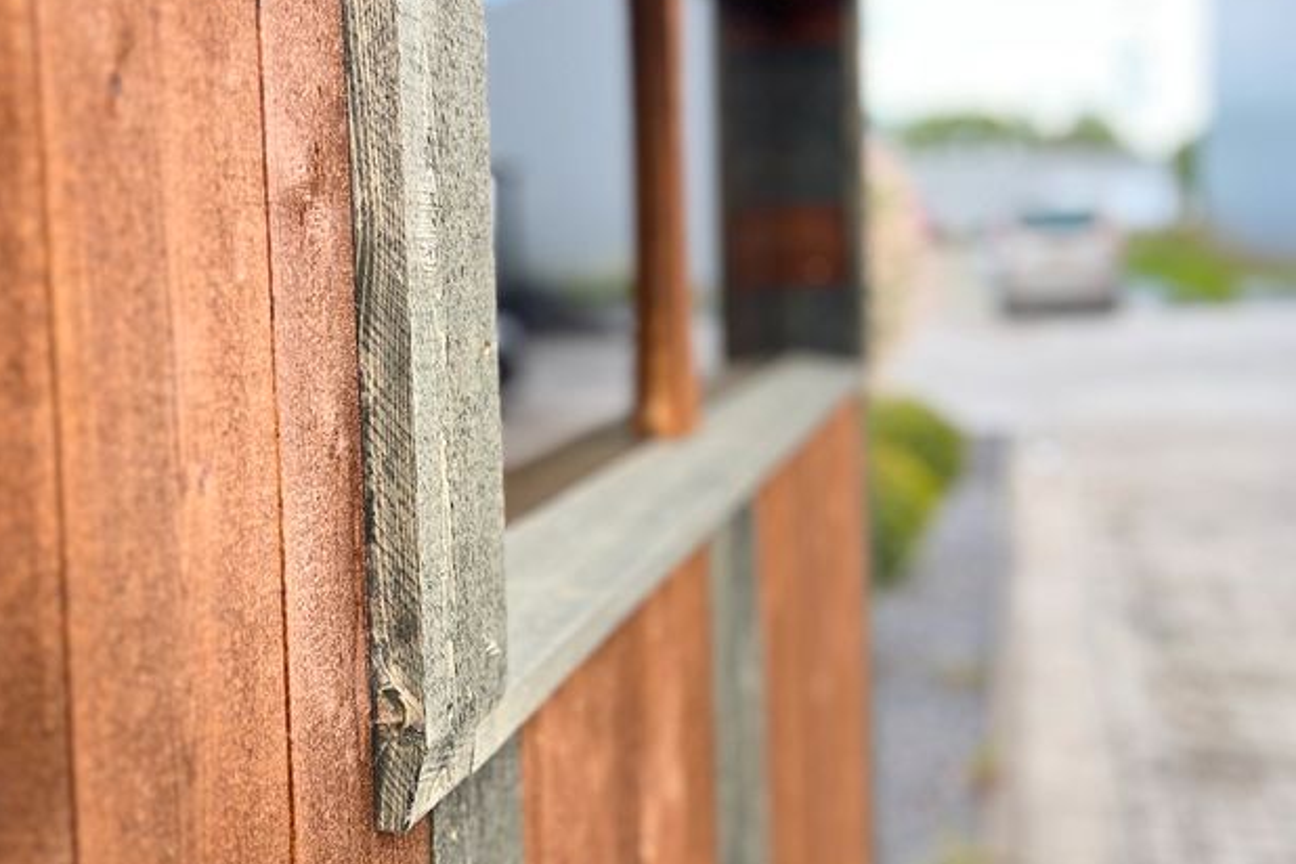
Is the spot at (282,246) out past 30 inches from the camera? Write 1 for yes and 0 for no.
1
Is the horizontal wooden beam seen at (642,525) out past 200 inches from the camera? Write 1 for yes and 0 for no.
0
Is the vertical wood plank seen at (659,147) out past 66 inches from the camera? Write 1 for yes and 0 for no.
1
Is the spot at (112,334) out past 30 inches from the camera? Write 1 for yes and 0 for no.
1
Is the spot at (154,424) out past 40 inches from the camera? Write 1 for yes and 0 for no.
1
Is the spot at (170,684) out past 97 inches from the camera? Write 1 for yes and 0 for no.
0
